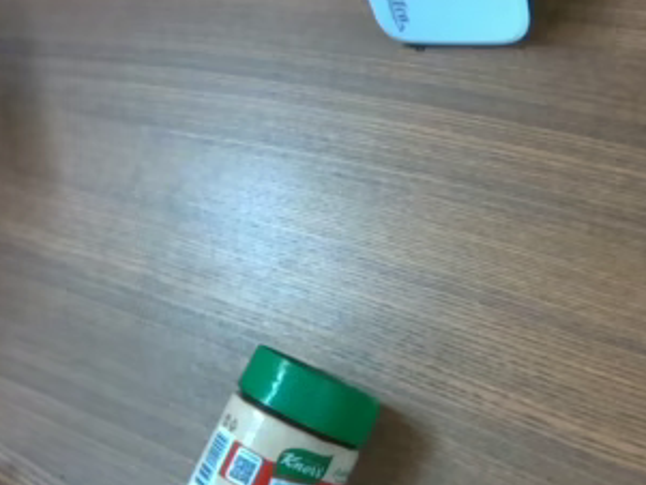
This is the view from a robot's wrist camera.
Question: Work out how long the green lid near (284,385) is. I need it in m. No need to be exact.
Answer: About 0.06 meters.

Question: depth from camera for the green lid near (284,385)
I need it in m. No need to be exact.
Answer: Roughly 0.30 meters from the viewpoint.

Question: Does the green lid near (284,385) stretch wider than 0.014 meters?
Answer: yes

